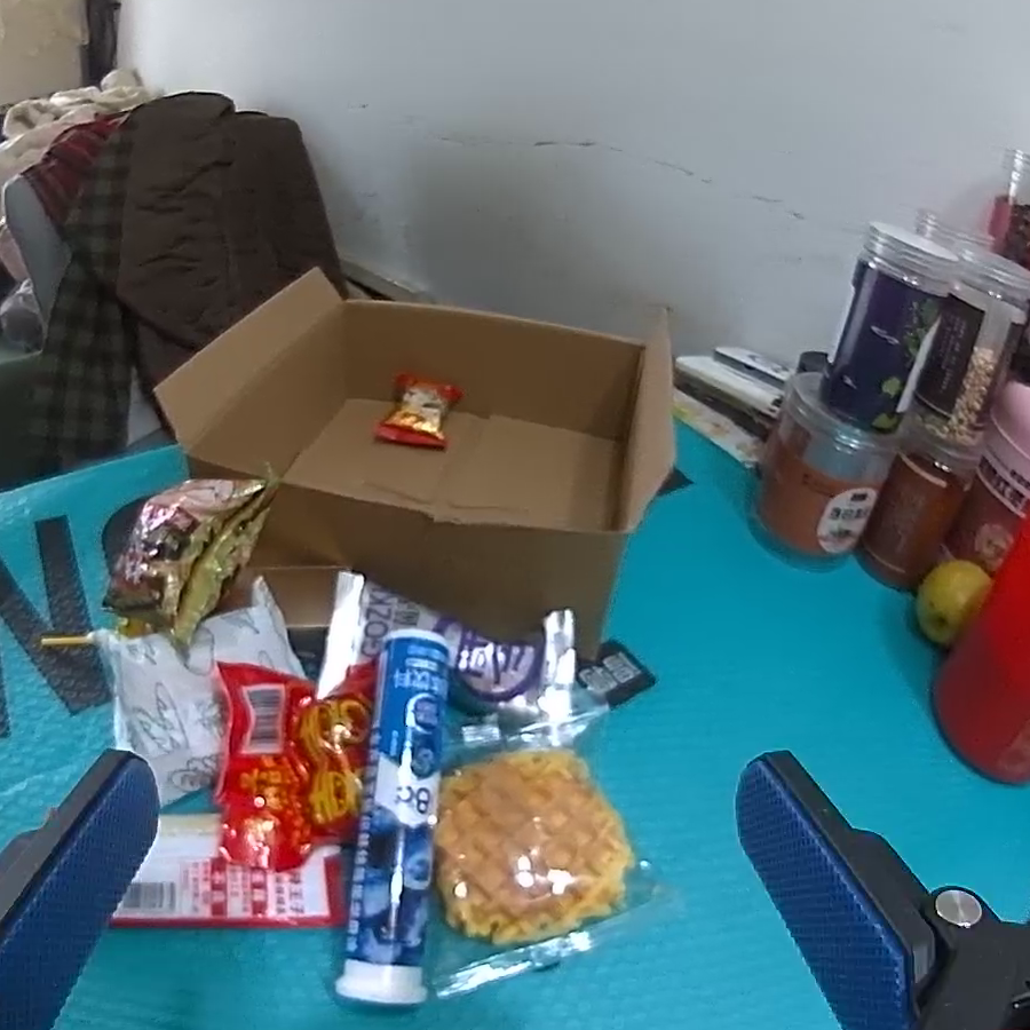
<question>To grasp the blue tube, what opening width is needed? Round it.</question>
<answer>Close to 0.03 m.</answer>
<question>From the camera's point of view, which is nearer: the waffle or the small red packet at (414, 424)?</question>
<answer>The nearer one is the waffle.</answer>
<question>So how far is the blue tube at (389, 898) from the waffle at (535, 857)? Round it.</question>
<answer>They're about 0.06 m apart.</answer>
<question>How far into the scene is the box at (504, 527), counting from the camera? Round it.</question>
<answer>That's 0.32 m.</answer>
